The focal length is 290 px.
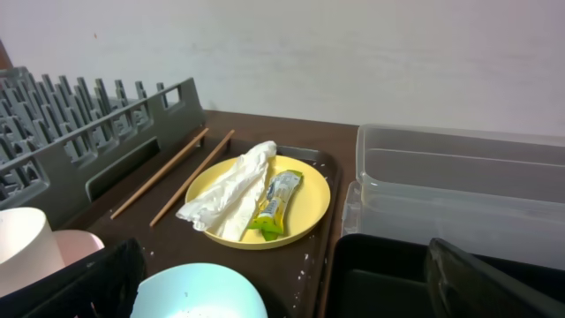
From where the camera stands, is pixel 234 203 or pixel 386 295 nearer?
pixel 386 295

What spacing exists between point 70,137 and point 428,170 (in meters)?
0.450

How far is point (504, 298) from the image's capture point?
0.206 feet

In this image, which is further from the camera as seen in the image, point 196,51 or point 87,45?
point 87,45

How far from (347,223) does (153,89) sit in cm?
60.4

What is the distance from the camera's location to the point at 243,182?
37.7 centimetres

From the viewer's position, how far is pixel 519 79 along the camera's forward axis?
0.481m

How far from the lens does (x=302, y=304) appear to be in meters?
0.258

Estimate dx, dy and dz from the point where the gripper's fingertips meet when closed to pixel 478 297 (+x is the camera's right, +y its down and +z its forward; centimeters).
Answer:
(5.0, 0.0, -2.4)

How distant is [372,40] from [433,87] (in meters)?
0.141

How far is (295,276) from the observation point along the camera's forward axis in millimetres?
284

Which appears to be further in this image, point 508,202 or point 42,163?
point 42,163

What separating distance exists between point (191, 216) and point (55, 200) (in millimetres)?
174

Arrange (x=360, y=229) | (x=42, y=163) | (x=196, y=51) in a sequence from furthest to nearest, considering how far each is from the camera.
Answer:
(x=196, y=51) > (x=42, y=163) > (x=360, y=229)

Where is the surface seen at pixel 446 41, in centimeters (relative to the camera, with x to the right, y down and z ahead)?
(28.6, -20.0, 48.8)

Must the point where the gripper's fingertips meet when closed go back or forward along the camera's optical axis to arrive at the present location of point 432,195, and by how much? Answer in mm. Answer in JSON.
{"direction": "forward", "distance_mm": 148}

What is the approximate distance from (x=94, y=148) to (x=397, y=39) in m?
0.518

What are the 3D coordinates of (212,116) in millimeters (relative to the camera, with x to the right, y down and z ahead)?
(-156, -96, 663)

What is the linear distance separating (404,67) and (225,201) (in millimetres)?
411

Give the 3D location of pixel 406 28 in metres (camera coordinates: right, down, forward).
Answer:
(0.221, -0.225, 0.497)

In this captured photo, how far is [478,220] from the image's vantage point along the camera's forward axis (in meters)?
0.246

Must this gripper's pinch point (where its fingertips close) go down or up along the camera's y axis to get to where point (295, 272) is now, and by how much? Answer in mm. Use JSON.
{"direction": "down", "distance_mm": 80}

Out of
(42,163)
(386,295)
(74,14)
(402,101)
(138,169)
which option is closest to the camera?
(386,295)

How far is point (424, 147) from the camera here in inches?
13.62

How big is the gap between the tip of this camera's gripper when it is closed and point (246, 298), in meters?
0.153

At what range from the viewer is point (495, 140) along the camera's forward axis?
1.061 ft

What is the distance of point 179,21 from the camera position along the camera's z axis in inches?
24.23
